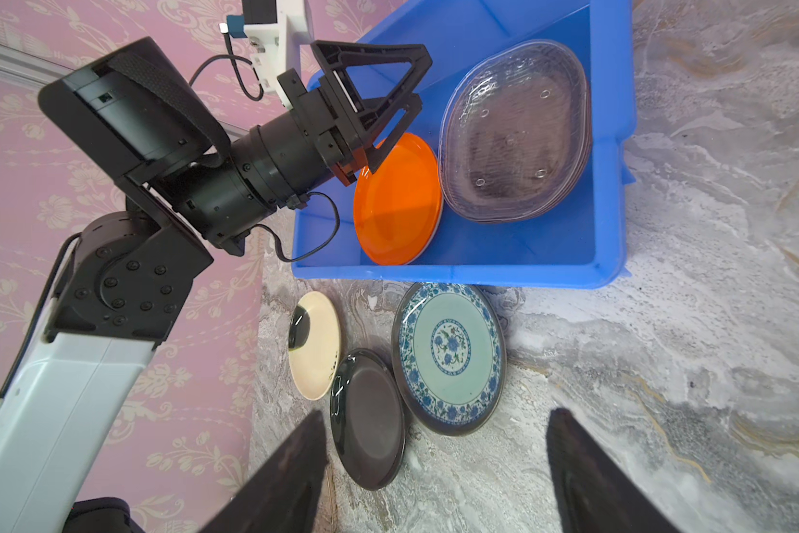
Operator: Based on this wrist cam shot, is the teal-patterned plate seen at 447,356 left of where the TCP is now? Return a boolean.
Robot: false
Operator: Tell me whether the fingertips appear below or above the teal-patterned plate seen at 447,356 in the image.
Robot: below
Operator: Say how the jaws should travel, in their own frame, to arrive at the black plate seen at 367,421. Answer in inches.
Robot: left 3 in, down 11 in and forward 8 in
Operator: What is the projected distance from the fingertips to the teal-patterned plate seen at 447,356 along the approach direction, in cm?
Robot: 20 cm
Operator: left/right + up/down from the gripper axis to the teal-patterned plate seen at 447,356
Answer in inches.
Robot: right 1 in and down 7 in
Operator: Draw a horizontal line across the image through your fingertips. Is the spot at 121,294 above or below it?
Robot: above
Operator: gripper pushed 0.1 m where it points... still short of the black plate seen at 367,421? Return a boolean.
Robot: true
